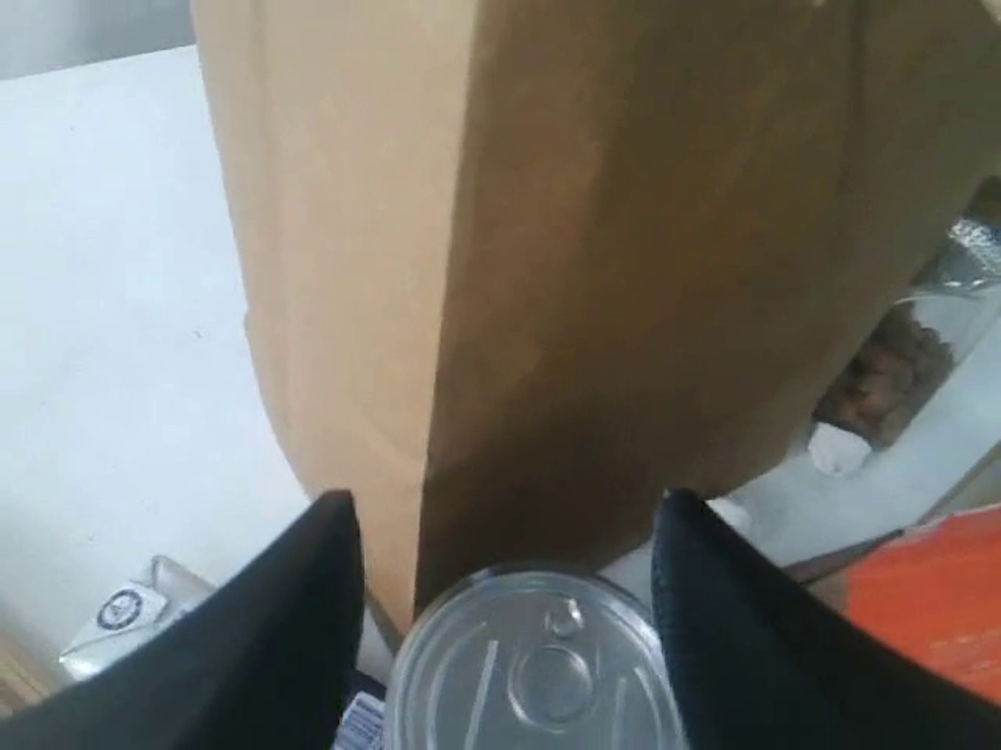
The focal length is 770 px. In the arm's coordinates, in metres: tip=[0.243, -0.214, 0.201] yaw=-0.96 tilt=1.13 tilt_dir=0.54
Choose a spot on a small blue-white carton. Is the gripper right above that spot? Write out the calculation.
Small blue-white carton: at (133, 600)
Going straight down, the gripper lands at: (455, 714)
Offset right in the image ≈ -0.099 m
Offset up in the image ≈ 0.055 m
Image right, in the arm's axes = (cos(yaw), sin(yaw)) = (cos(-0.96), sin(-0.96)) = (0.574, -0.819)
Image up, in the arm's axes = (-sin(yaw), cos(yaw)) = (0.819, 0.574)
Move = offset right × image right + offset up × image up = -0.099 × (0.574, -0.819) + 0.055 × (0.819, 0.574) = (-0.012, 0.113) m
Target = tip + move = (0.243, -0.214) + (-0.012, 0.113) = (0.231, -0.101) m
Distance to move = √((-0.012)² + 0.113²) = 0.114 m
Lined up (within 0.02 m)? 0.114 ≥ 0.02, so no
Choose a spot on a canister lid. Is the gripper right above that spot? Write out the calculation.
Canister lid: at (540, 664)
Going straight down, the gripper lands at: (455, 714)
Offset right in the image ≈ 0.019 m
Offset up in the image ≈ 0.012 m
Image right, in the arm's axes = (cos(yaw), sin(yaw)) = (cos(-0.96), sin(-0.96)) = (0.574, -0.819)
Image up, in the arm's axes = (-sin(yaw), cos(yaw)) = (0.819, 0.574)
Move = offset right × image right + offset up × image up = 0.019 × (0.574, -0.819) + 0.012 × (0.819, 0.574) = (0.021, -0.009) m
Target = tip + move = (0.243, -0.214) + (0.021, -0.009) = (0.264, -0.223) m
Distance to move = √(0.021² + (-0.009)²) = 0.023 m
Lined up (within 0.02 m)? 0.023 ≥ 0.02, so no
